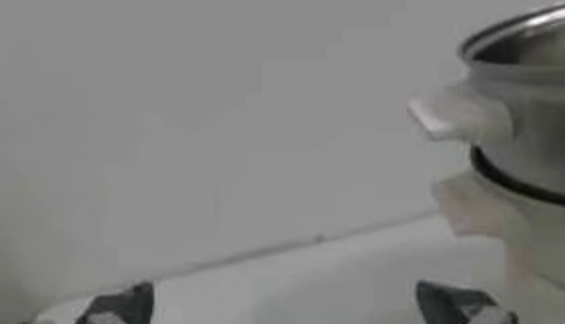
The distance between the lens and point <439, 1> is 686 mm.
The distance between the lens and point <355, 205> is 745 mm.
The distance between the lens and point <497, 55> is 460 mm.
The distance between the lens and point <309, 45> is 692 mm.
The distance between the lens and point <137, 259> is 750 mm.
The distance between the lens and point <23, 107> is 695 mm.
